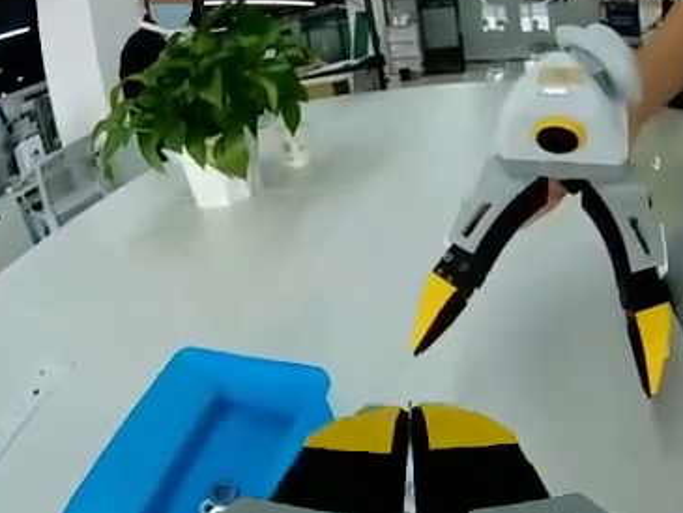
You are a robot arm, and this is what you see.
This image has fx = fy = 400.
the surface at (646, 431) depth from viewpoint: 0.170 m
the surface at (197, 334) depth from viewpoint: 0.368 m
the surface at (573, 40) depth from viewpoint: 0.162 m
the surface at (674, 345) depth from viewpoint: 0.212 m
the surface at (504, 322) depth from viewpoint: 0.294 m
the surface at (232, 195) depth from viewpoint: 0.666 m
